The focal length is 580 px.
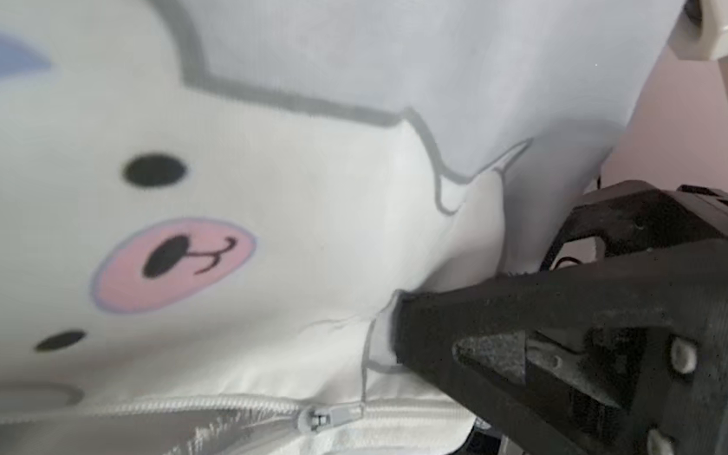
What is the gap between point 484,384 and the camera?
0.461 feet

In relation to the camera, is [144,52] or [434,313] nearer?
[144,52]

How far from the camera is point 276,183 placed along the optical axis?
7.7 centimetres

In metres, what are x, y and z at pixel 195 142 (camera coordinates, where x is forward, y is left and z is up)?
(0.063, 0.018, 0.009)

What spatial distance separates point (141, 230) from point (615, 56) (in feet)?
0.262

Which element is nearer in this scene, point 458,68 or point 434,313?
point 458,68

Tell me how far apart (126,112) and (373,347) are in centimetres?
9.9

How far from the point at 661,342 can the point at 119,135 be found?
4.27 inches

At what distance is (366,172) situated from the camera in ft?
0.283

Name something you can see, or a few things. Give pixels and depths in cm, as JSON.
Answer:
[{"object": "zip slider", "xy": [321, 421], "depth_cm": 14.1}]

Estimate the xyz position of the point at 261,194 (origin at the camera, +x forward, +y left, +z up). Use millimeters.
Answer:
(78, 14, 4)

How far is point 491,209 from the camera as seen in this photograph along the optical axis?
13.0 centimetres

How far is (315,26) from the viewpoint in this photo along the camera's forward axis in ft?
0.194

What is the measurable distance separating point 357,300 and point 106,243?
61mm

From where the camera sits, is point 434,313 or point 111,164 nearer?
point 111,164

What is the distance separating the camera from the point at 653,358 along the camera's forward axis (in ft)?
0.392

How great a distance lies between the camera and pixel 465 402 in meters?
0.146

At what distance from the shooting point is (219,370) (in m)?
0.116
